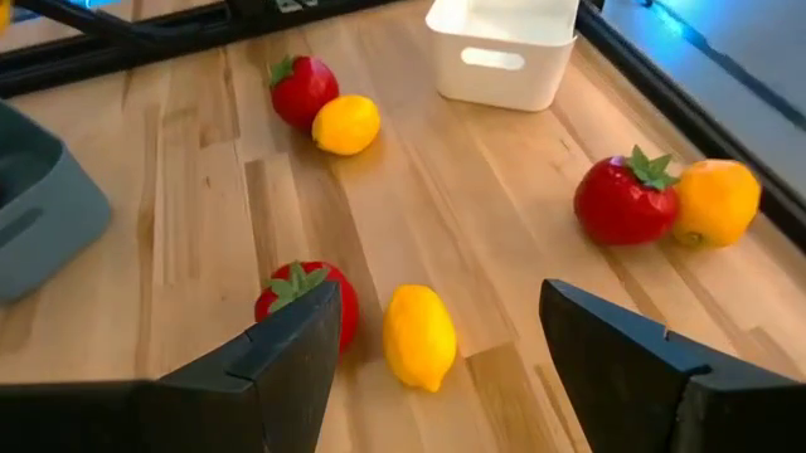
Teleop here, how wide is the yellow fruit near <418, 326> so I can set the jaws (millimetres)? A rough figure will do. Format: JSON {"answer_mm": 46}
So which is further, the white bin or the yellow fruit near <418, 326>? Format: JSON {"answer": "white bin"}
Does the red fruit near <304, 79> fit in 100 mm of space side to side? Format: JSON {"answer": true}
How far does the red fruit near <304, 79> lie from the point of view of this shot (millimetres)? A rough figure will do. Format: JSON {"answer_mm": 377}
